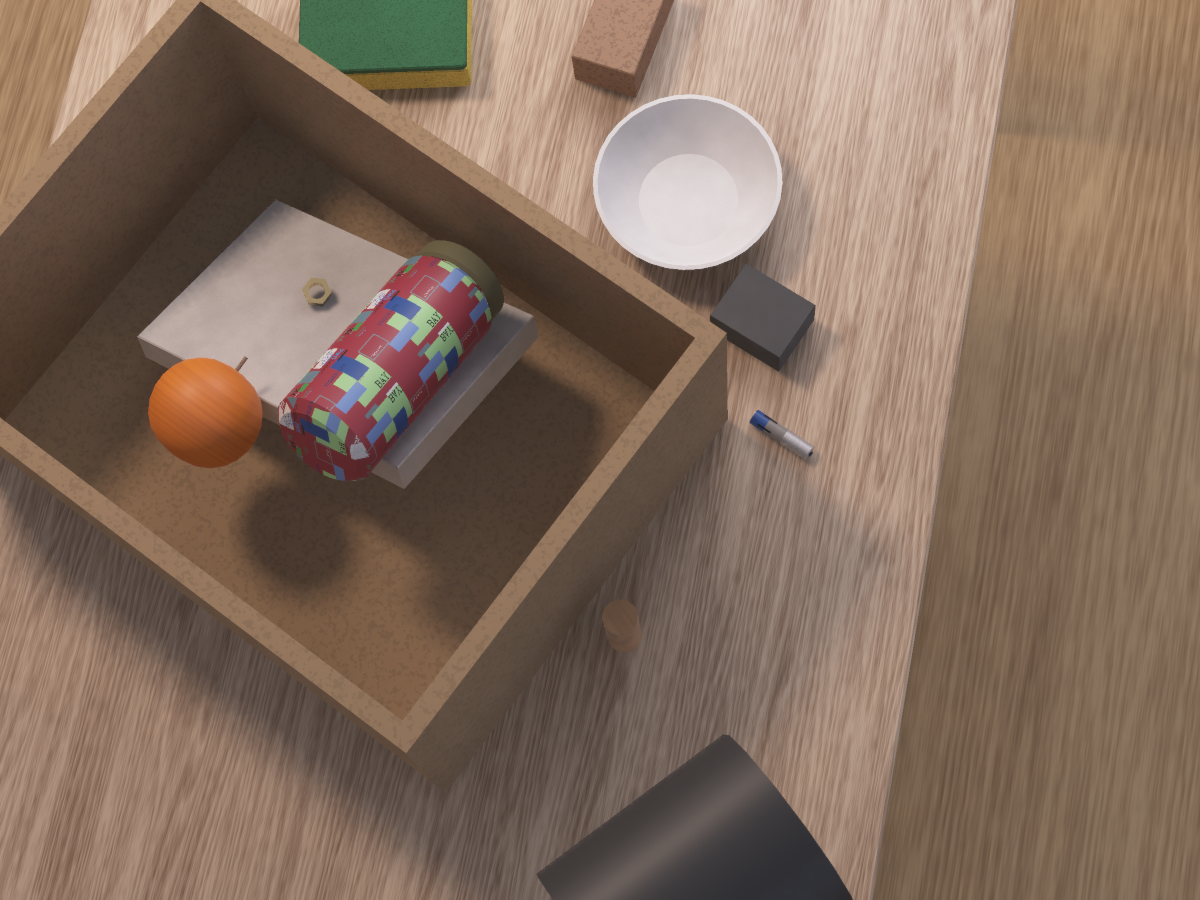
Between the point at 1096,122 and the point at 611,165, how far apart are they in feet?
2.931

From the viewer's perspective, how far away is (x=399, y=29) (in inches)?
58.02

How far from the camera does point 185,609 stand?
4.605 feet

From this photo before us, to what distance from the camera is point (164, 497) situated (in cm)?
142.2

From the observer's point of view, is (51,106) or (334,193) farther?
(51,106)

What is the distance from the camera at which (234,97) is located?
57.00 inches

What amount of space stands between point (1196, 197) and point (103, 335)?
1166mm

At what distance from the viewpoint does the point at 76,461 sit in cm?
143.3

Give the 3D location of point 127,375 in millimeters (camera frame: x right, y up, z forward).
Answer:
(-314, 49, 1447)

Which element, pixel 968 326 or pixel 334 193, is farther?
pixel 968 326

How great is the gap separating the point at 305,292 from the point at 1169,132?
1115 mm

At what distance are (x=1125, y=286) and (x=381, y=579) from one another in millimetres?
1011

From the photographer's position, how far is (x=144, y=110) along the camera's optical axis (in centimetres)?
135.6

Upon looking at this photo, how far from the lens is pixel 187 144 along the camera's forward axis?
143.1 cm

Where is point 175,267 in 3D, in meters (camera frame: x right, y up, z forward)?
(-0.285, 0.123, 1.467)

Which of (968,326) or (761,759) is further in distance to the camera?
(968,326)

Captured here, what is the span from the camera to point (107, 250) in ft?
4.673

